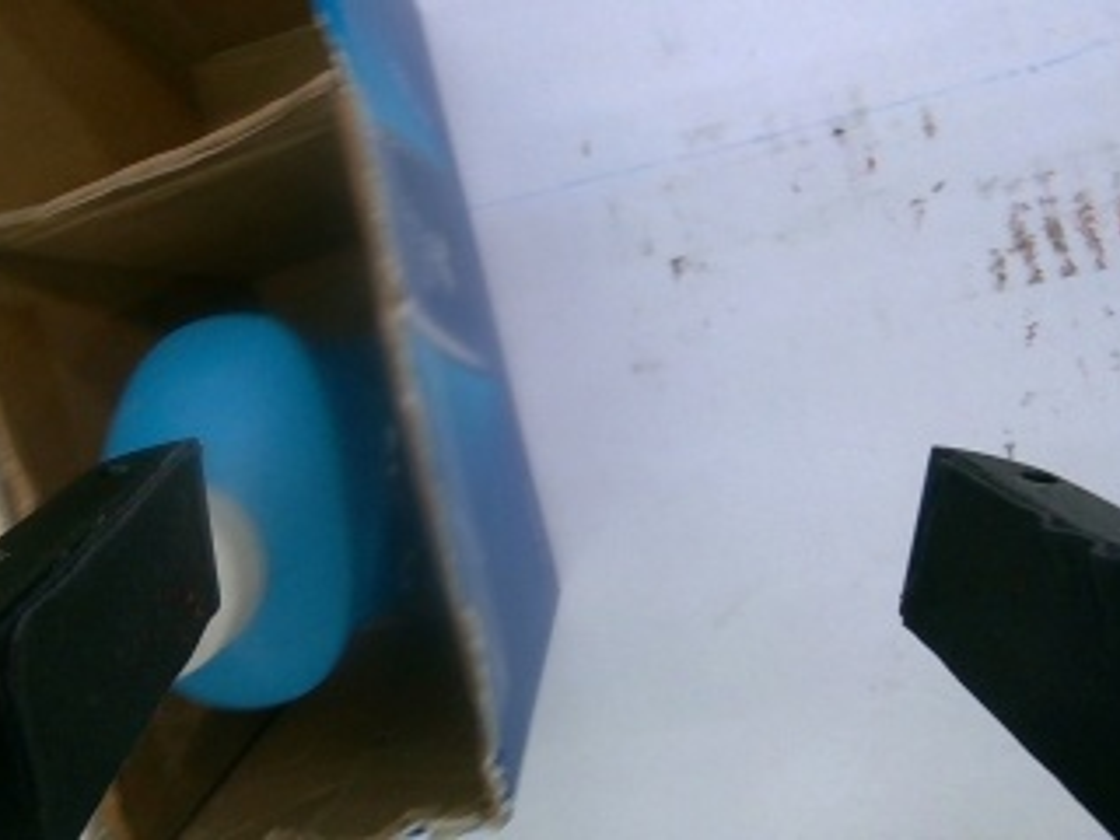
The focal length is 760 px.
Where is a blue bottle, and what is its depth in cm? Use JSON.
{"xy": [274, 400], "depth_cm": 16.0}
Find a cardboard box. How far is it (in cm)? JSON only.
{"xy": [166, 169], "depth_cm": 15.1}
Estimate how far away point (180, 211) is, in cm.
18.3
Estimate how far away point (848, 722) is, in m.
0.306
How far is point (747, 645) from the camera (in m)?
0.308
